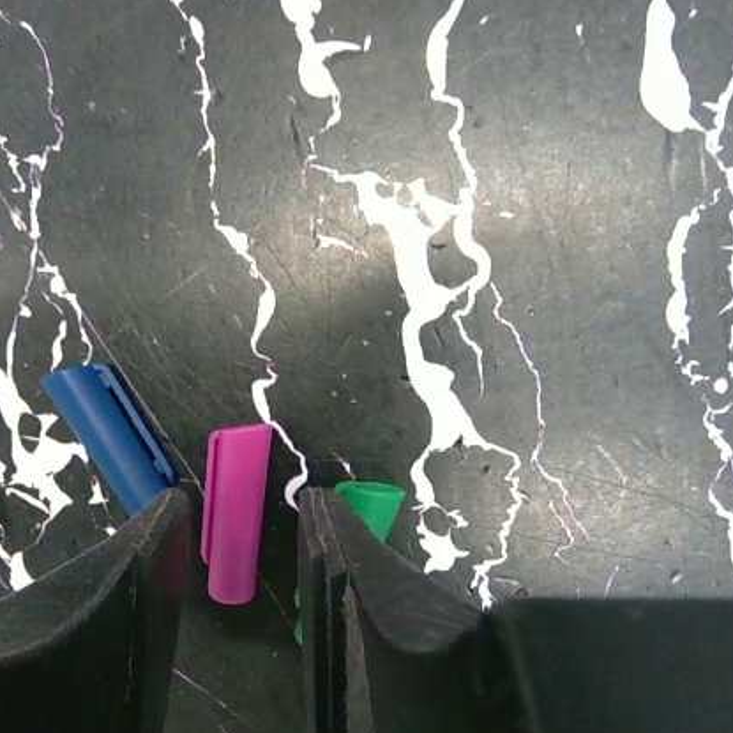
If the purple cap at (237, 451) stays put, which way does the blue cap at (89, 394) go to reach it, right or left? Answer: right
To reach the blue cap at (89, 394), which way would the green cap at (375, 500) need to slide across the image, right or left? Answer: left
